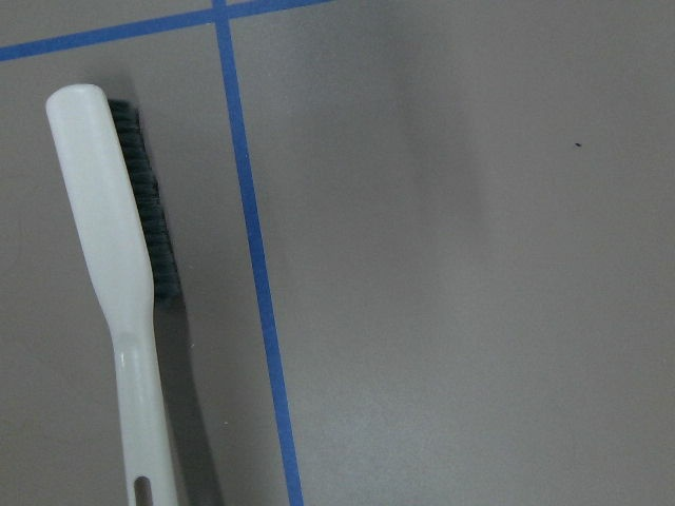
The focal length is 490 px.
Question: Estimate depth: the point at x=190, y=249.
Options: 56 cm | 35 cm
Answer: 35 cm

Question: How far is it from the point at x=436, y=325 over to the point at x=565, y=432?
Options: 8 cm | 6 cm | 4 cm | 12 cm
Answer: 12 cm

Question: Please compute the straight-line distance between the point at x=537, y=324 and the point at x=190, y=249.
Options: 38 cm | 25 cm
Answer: 25 cm

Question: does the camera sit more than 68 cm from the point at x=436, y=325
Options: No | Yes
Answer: No

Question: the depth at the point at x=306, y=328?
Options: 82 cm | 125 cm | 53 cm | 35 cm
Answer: 35 cm

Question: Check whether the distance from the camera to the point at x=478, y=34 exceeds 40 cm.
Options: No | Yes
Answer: No

